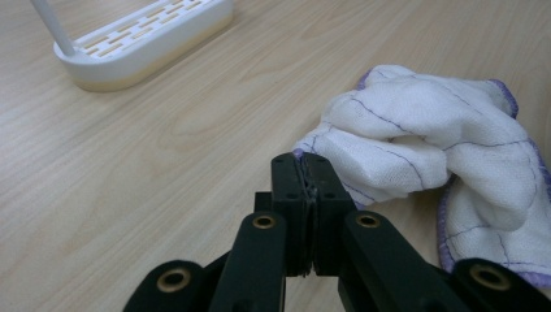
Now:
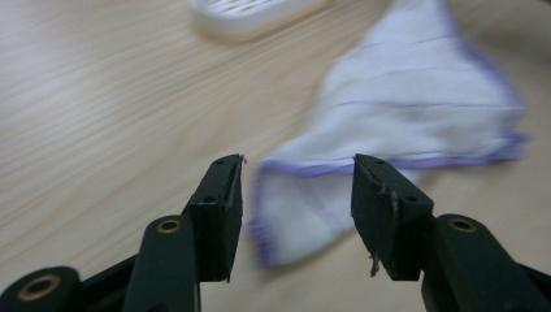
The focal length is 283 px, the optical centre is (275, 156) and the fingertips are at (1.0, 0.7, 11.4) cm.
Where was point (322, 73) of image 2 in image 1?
[228, 105]
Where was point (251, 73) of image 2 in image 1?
[139, 123]
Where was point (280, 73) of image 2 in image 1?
[174, 116]
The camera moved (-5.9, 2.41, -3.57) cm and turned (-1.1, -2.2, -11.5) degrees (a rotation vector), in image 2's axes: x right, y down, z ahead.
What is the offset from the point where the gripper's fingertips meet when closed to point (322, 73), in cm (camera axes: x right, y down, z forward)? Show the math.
In image 1: (228, 105)
Lens distortion: small
Corrected for the turn = (228, 105) rotated by (1.1, 2.2, 11.5) degrees = (250, 92)
Disparity in x = 250 - 322 = -72 px
Pixels from centre = 250 - 275 = -25 px
Depth = (focal length * move right - pixels from centre * move ahead) / disparity = (283 * (-5.9) - (-25) * (-3.57)) / (-72) = (-1669.7 - 89.25) / (-72) = -1758.95 / (-72) = 24.4 cm
Right of the camera = (x - centre x) * depth / focal length = (322 - 275) * 24.4 / 283 = 4.1 cm
Down from the camera = (y - centre y) * depth / focal length = (73 - 156) * 24.4 / 283 = -7.2 cm
From the fingertips = (right, down, depth) - fingertips = (4.1, -7.2, 24.4) - (1.0, 0.7, 11.4) = (3.1, -7.9, 13.0) cm
Would the fingertips close on that exact spot? no
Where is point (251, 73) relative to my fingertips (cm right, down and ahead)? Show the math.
In image 1: (139, 123)
Lens distortion: small
Corrected for the turn = (139, 123) rotated by (1.1, 2.2, 11.5) degrees = (161, 93)
Disparity in x = 161 - 251 = -90 px
Pixels from centre = 161 - 275 = -114 px
Depth = (focal length * move right - pixels from centre * move ahead) / disparity = (283 * (-5.9) - (-114) * (-3.57)) / (-90) = (-1669.7 - 406.98) / (-90) = -2076.68 / (-90) = 23.1 cm
Right of the camera = (x - centre x) * depth / focal length = (251 - 275) * 23.1 / 283 = -2.0 cm
Down from the camera = (y - centre y) * depth / focal length = (73 - 156) * 23.1 / 283 = -6.8 cm
From the fingertips = (right, down, depth) - fingertips = (-2.0, -6.8, 23.1) - (1.0, 0.7, 11.4) = (-3.0, -7.5, 11.7) cm
Would the fingertips close on that exact spot? no
